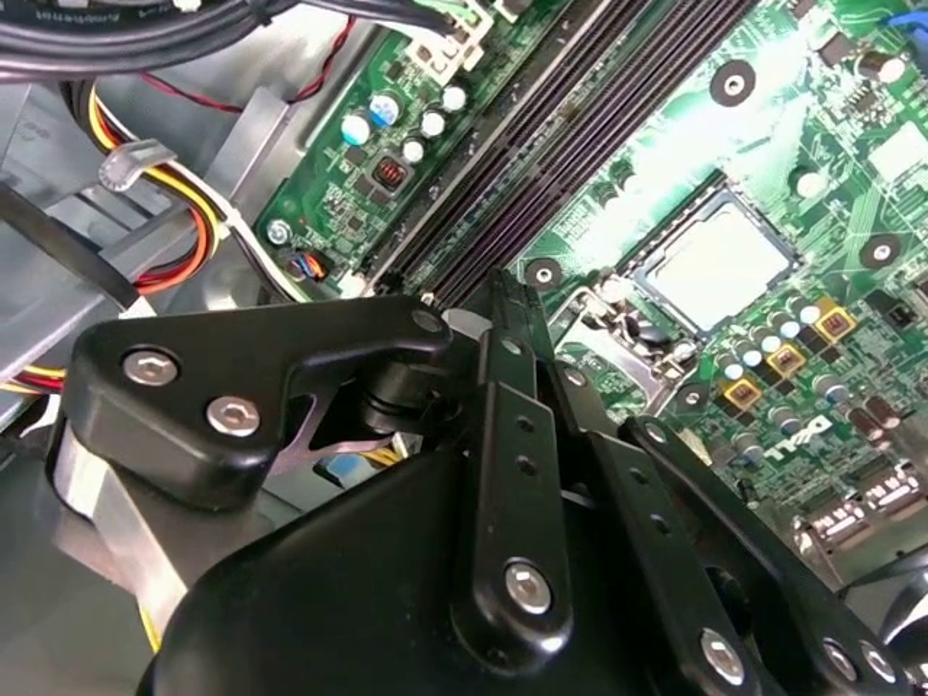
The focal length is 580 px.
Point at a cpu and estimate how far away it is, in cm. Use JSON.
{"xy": [719, 268], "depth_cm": 17.9}
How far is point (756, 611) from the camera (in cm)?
9.1
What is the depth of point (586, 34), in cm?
14.8
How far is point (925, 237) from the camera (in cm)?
17.7
